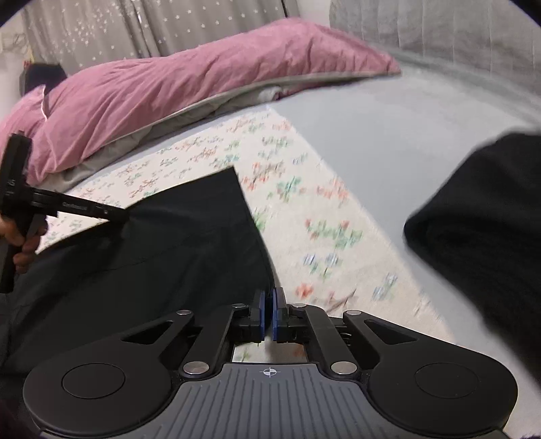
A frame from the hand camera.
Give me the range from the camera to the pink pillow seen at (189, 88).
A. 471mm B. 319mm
A
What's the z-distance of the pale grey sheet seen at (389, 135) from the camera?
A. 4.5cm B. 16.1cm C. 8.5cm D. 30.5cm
D
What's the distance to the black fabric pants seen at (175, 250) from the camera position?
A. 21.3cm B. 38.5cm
A
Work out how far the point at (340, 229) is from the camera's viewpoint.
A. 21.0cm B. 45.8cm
A
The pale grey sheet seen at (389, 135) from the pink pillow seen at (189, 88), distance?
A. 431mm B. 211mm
A
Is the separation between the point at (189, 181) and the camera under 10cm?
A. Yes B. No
B
